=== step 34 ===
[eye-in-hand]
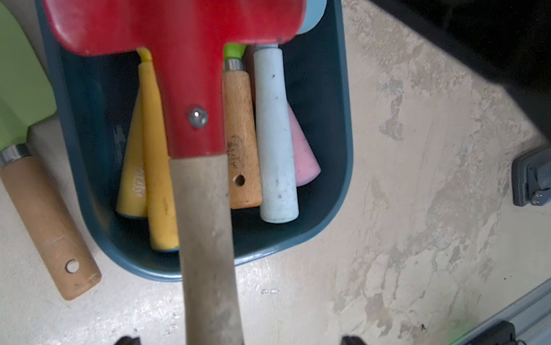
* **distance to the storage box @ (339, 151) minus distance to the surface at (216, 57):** 12.9 cm.
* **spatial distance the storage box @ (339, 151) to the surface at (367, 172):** 10.9 cm.
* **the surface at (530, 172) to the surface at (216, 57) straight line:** 46.4 cm.
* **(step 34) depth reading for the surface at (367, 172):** 30.6 cm.
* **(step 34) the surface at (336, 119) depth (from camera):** 20.8 cm.
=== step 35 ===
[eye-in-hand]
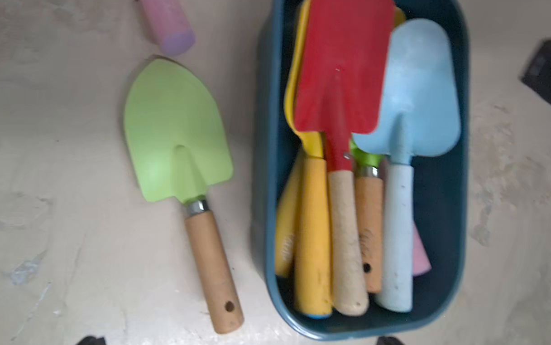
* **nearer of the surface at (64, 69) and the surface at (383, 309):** The surface at (64, 69).
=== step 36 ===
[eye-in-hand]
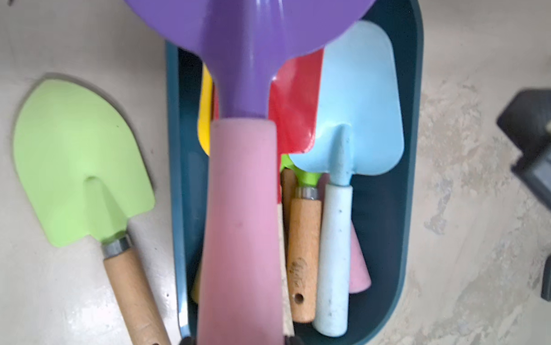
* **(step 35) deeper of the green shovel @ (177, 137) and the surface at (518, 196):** The surface at (518, 196).
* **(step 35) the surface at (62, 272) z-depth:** 19.1 cm.
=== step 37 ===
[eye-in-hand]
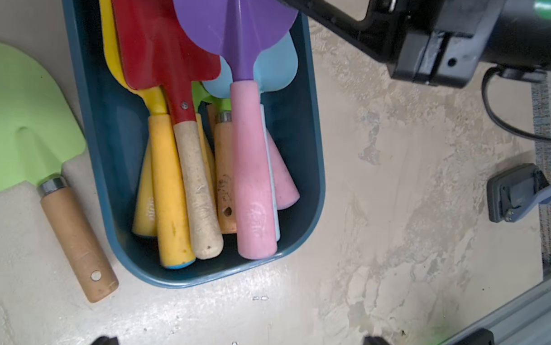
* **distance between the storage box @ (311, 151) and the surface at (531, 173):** 40.7 cm.
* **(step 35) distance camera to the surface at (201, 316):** 23.0 cm.
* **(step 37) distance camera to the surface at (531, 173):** 47.9 cm.
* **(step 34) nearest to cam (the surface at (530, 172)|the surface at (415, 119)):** The surface at (415, 119).
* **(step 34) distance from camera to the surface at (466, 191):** 37.9 cm.
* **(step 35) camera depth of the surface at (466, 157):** 25.3 cm.
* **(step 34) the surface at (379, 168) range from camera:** 31.3 cm.
